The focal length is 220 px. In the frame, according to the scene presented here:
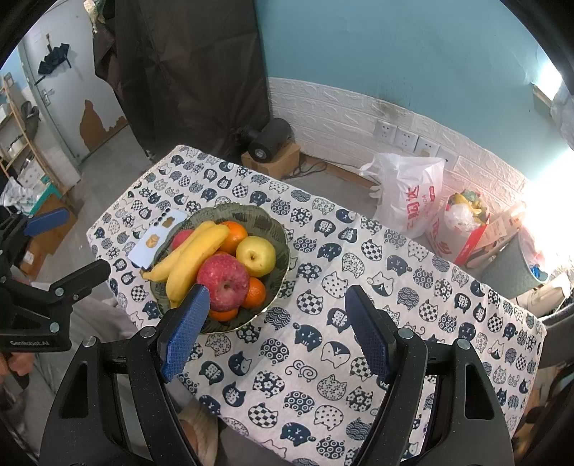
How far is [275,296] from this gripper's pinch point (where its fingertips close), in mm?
165

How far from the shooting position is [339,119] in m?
0.794

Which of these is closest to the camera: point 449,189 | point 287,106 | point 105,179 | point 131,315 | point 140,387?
point 140,387

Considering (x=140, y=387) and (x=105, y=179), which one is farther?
(x=105, y=179)

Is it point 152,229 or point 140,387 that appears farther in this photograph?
point 152,229

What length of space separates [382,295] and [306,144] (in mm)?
861

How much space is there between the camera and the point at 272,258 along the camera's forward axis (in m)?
0.324

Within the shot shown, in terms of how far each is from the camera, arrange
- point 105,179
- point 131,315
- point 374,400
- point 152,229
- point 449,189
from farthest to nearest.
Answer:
point 105,179 > point 449,189 > point 152,229 > point 131,315 > point 374,400

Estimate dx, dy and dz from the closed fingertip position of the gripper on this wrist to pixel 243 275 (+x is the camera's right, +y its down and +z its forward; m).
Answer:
(-0.043, 0.017, 0.139)

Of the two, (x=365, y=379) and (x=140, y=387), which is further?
(x=365, y=379)

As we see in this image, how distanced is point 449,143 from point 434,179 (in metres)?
0.147

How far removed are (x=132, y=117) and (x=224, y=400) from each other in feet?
3.357

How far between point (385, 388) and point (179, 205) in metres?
0.557

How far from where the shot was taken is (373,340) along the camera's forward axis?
68 millimetres

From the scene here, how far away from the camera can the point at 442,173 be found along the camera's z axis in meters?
0.614

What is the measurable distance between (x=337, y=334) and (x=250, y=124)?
922mm

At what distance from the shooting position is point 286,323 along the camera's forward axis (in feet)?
0.975

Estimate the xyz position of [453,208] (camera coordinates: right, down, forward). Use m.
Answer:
(0.557, -0.074, 0.532)

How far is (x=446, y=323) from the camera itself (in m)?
0.273

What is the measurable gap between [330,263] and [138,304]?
349 millimetres

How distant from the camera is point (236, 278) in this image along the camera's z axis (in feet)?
0.861

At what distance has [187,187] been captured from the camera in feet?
1.710

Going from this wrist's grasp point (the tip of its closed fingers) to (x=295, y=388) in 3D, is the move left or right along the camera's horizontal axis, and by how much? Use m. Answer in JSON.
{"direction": "right", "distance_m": 0.023}

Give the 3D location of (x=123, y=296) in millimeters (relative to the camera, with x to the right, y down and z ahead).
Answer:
(-300, 127, 342)

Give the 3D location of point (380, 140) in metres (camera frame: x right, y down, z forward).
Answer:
(0.402, -0.359, 0.742)

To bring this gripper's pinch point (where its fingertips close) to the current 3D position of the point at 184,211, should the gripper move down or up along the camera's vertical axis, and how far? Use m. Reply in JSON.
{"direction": "up", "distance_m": 0.085}

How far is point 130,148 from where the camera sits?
5.109 feet
